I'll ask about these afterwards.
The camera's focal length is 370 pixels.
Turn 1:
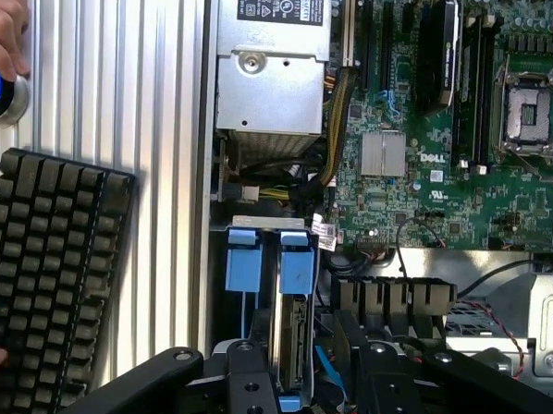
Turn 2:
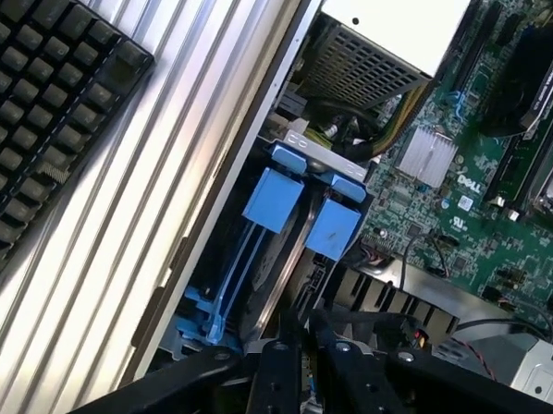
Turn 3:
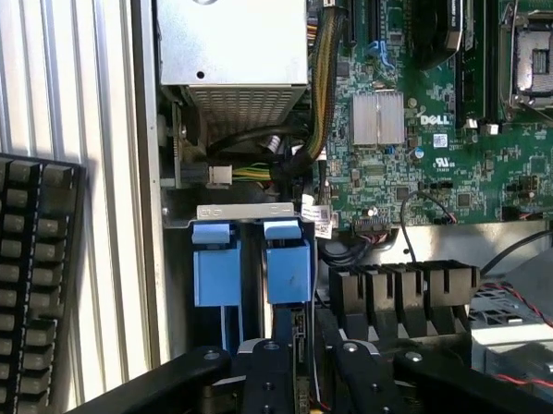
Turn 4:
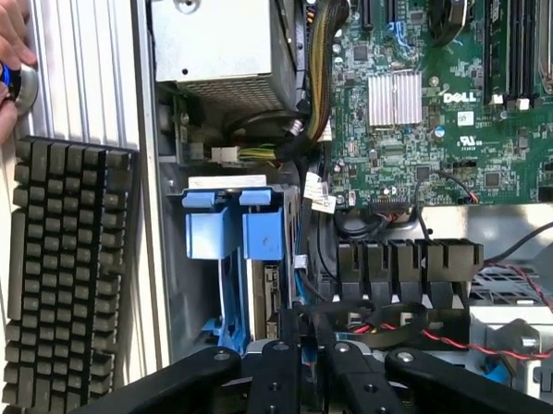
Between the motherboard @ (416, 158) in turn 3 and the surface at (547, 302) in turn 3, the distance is six inches.
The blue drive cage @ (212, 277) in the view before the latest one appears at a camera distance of seven inches.
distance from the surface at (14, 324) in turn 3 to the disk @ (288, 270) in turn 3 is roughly ten inches
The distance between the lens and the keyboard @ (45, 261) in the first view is thirteen inches.
